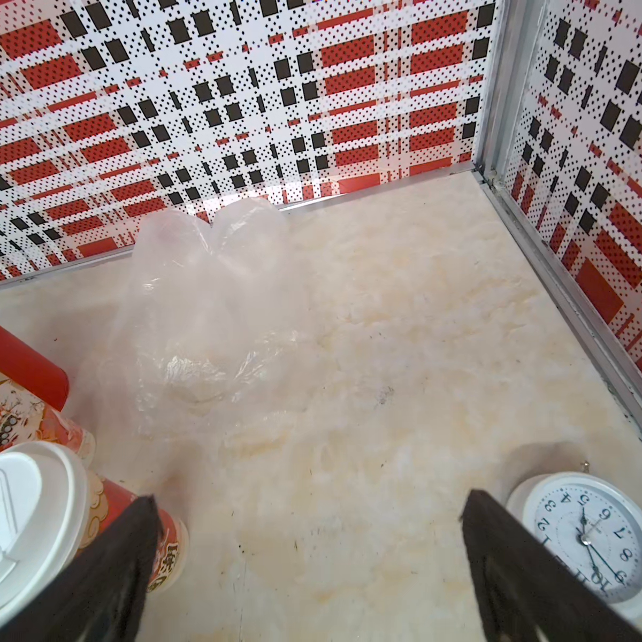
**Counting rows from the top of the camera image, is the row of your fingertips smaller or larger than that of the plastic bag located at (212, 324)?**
larger

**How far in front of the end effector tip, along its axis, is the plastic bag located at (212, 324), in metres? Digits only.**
0.360

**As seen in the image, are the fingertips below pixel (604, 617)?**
no

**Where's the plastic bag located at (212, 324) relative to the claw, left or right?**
left

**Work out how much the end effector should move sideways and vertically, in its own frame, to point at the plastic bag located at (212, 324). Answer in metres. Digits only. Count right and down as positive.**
[-0.124, 0.135]

